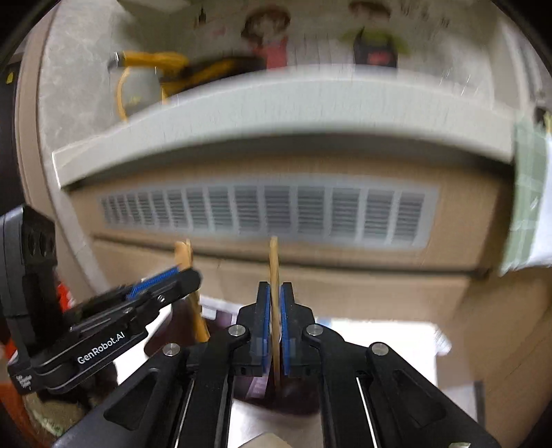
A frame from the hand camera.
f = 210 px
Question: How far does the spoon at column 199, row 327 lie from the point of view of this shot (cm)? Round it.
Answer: ~21 centimeters

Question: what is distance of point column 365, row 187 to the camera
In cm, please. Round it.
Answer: ~20 centimeters

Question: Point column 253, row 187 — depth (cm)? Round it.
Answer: ~24 centimeters

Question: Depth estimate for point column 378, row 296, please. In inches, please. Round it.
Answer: ~10 inches

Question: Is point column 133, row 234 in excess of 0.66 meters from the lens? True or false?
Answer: False

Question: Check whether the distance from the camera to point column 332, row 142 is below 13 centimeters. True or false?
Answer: False

